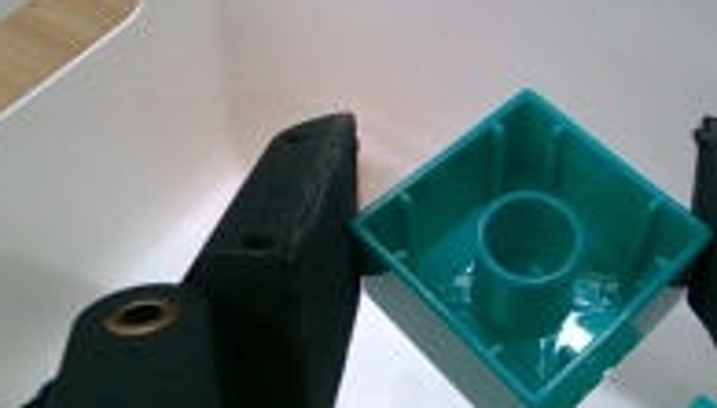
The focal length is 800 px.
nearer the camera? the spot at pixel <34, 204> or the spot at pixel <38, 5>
The spot at pixel <34, 204> is in front.
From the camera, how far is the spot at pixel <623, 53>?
I'd estimate 0.21 m.
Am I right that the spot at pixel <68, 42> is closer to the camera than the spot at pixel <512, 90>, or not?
nope
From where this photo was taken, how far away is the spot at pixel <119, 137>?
It's about 0.29 m away.
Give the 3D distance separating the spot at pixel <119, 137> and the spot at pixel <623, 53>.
Somewhere around 0.17 m.
